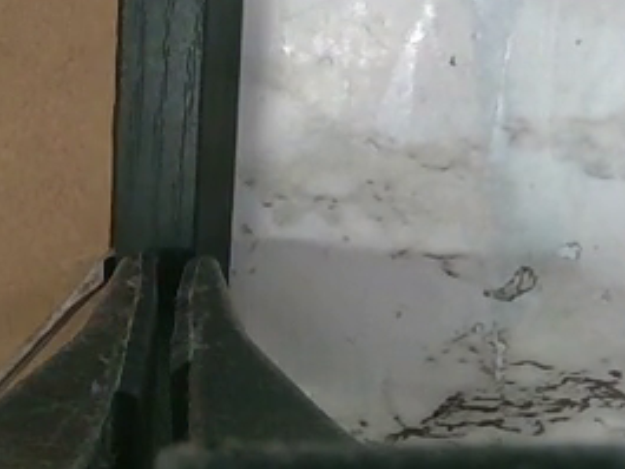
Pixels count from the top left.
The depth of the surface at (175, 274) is 15.1 centimeters.
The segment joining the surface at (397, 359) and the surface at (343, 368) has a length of 1.0 centimeters.
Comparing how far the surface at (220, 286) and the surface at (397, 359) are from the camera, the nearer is the surface at (220, 286).
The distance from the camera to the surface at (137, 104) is 14.9 centimeters.
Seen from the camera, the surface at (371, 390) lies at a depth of 15.9 centimeters.
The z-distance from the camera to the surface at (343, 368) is 16.0 centimeters.
